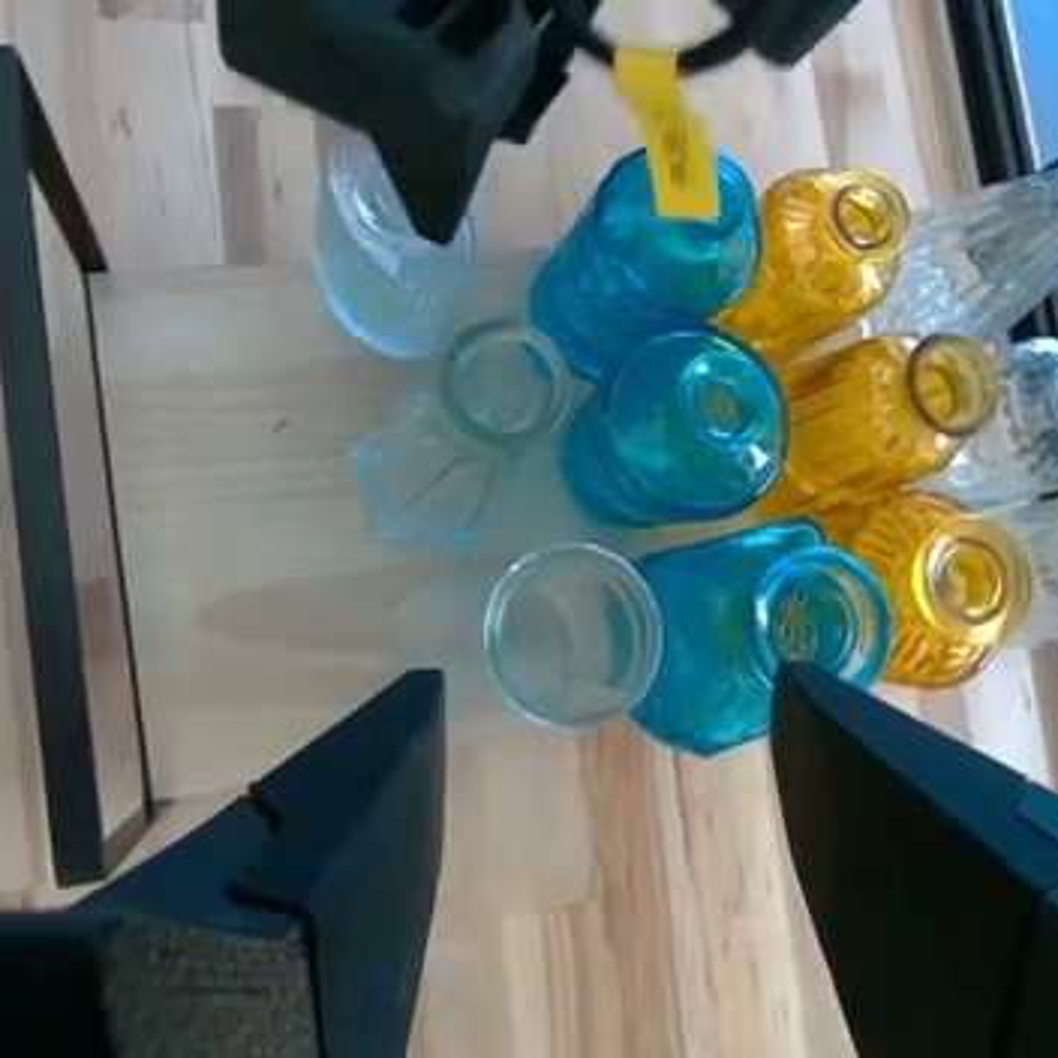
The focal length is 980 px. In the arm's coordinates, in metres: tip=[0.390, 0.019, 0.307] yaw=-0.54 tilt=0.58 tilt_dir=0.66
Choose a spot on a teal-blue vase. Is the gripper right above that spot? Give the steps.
Teal-blue vase: pixel (764, 596)
Spot straight below the gripper: (372, 717)
Offset right in the image: about 0.096 m
Offset up in the image: about 0.034 m
Image right, in the arm's axes = (cos(yaw), sin(yaw)) = (cos(-0.54), sin(-0.54)) = (0.858, -0.514)
Image up, in the arm's axes = (-sin(yaw), cos(yaw)) = (0.514, 0.858)
Move = offset right * image right + offset up * image up = 0.096 * (0.858, -0.514) + 0.034 * (0.514, 0.858) = (0.100, -0.020) m
Target = tip + move = (0.390, 0.019) + (0.100, -0.020) = (0.490, -0.001) m
Length of the move = sqrt(0.100^2 + (-0.020)^2) = 0.102 m
Lined up (within 0.02 m)? 0.102 >= 0.02, so no
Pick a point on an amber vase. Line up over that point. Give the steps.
Amber vase: pixel (894, 401)
Spot straight below the gripper: (372, 717)
Offset right in the image: about 0.161 m
Offset up in the image: about 0.106 m
Image right, in the arm's axes = (cos(yaw), sin(yaw)) = (cos(-0.54), sin(-0.54)) = (0.858, -0.514)
Image up, in the arm's axes = (-sin(yaw), cos(yaw)) = (0.514, 0.858)
Move = offset right * image right + offset up * image up = 0.161 * (0.858, -0.514) + 0.106 * (0.514, 0.858) = (0.193, 0.008) m
Target = tip + move = (0.390, 0.019) + (0.193, 0.008) = (0.583, 0.027) m
Length of the move = sqrt(0.193^2 + 0.008^2) = 0.193 m
Lined up before moving (within 0.02 m)? 0.193 >= 0.02, so no
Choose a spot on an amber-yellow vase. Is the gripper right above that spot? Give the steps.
Amber-yellow vase: pixel (945, 560)
Spot straight below the gripper: (372, 717)
Offset right in the image: about 0.179 m
Offset up in the image: about 0.053 m
Image right, in the arm's axes = (cos(yaw), sin(yaw)) = (cos(-0.54), sin(-0.54)) = (0.858, -0.514)
Image up, in the arm's axes = (-sin(yaw), cos(yaw)) = (0.514, 0.858)
Move = offset right * image right + offset up * image up = 0.179 * (0.858, -0.514) + 0.053 * (0.514, 0.858) = (0.181, -0.047) m
Target = tip + move = (0.390, 0.019) + (0.181, -0.047) = (0.571, -0.028) m
Length of the move = sqrt(0.181^2 + (-0.047)^2) = 0.187 m
Lined up (within 0.02 m)? 0.187 >= 0.02, so no
